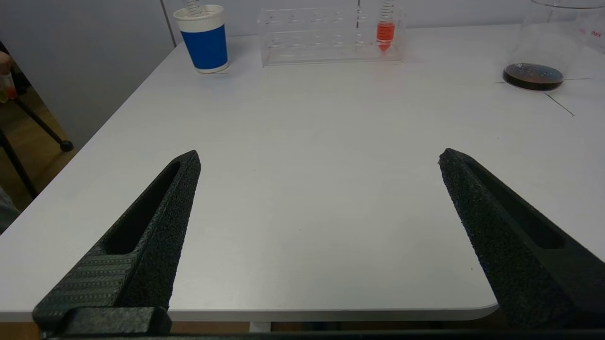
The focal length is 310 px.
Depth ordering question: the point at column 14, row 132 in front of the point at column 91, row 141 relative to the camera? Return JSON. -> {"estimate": false}
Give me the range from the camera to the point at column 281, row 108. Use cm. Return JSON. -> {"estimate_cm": 41.3}
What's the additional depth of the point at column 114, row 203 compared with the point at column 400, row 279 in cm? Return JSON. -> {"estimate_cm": 7.9}
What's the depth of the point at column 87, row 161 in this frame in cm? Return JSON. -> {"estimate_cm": 35.4}
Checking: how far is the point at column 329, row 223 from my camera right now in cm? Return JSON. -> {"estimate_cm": 26.3}
